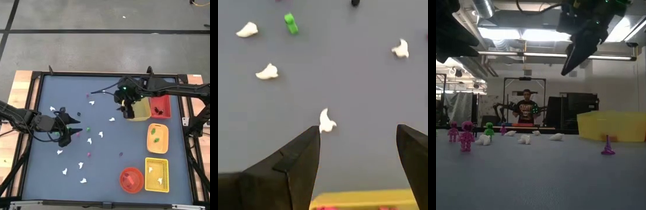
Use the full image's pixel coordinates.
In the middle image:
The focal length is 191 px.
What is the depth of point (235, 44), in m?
0.28
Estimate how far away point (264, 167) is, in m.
0.06
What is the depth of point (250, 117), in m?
0.26
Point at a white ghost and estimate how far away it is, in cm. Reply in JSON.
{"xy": [326, 122], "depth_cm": 26.0}
